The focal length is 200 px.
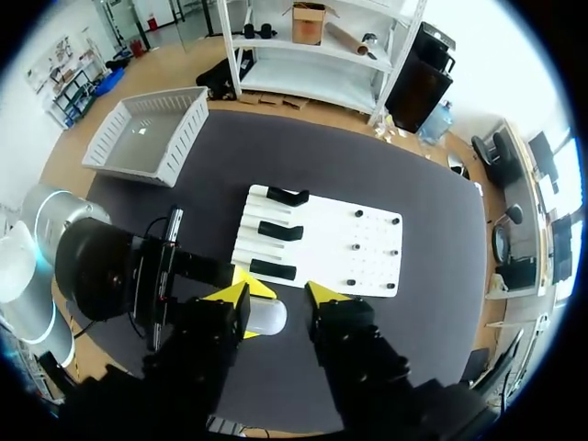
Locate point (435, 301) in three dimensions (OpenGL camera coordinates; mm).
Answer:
(325, -186, -282)

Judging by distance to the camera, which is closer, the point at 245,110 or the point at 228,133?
the point at 228,133

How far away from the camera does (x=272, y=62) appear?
4.603 feet

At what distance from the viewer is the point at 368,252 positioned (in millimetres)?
310

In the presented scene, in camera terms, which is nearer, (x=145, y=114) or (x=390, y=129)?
(x=145, y=114)

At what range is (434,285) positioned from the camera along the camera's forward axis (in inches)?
11.56

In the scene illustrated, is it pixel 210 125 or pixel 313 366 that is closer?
pixel 313 366

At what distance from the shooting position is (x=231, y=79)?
1292 mm

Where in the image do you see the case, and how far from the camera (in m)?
[265,317], 0.119 m

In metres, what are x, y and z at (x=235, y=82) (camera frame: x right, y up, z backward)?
(-0.373, 1.062, -1.268)

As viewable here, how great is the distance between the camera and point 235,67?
1.135 m

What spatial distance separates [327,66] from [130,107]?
66.27 inches

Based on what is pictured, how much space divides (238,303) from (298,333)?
0.808 feet

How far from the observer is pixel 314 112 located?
1381 millimetres

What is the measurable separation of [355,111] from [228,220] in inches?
61.65

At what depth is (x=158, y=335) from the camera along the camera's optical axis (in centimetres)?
12.2

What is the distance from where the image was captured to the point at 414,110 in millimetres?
1140

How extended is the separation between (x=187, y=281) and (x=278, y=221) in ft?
0.629
